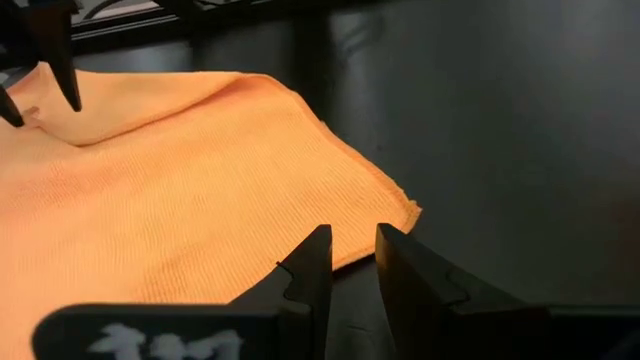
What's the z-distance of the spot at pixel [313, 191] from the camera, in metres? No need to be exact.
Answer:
0.18 m
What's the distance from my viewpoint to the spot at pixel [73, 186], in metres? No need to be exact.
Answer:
0.22 m
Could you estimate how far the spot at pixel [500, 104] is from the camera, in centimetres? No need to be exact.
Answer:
21 cm
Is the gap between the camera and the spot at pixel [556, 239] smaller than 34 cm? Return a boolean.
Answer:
true
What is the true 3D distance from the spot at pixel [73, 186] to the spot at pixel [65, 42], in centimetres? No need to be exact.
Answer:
10 cm
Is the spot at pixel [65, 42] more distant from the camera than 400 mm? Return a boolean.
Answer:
false
